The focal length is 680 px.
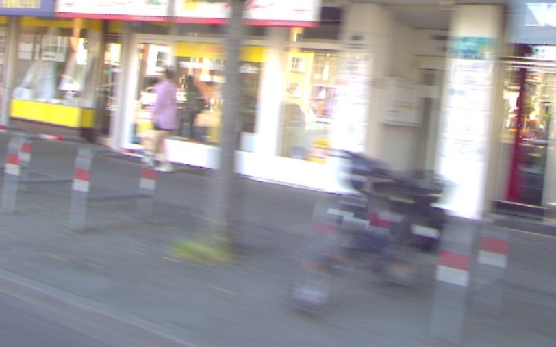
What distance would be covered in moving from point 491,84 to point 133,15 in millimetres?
5676

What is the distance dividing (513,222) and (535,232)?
1.02 feet

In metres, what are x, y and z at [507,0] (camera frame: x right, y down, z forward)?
(3.07, -2.23, 8.68)

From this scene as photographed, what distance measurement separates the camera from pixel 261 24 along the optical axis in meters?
9.39

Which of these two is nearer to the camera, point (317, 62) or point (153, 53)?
point (317, 62)

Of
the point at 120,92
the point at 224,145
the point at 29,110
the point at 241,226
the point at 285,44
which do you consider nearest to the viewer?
the point at 224,145

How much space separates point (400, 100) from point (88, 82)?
294 inches

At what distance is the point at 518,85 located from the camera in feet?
33.0

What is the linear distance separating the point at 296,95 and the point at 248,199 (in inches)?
115

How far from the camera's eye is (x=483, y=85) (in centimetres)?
914

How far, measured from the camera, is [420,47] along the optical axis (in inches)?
472

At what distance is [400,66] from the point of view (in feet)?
39.0

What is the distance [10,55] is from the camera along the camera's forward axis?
608 inches

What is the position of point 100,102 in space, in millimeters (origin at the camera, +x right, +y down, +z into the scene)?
(-3630, -1447, 14439)

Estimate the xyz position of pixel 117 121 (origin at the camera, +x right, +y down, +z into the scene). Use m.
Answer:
(-3.08, -0.99, 13.50)

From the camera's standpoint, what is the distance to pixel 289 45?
11.1 metres

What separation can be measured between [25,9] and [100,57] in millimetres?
2118

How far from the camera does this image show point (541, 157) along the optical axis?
14032 millimetres

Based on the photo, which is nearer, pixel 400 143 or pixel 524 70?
pixel 524 70

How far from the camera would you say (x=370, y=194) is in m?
4.99

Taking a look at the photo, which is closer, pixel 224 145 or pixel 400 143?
pixel 224 145

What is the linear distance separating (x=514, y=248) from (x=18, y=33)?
11.9m

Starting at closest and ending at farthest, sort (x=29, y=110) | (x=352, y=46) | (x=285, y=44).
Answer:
1. (x=352, y=46)
2. (x=285, y=44)
3. (x=29, y=110)
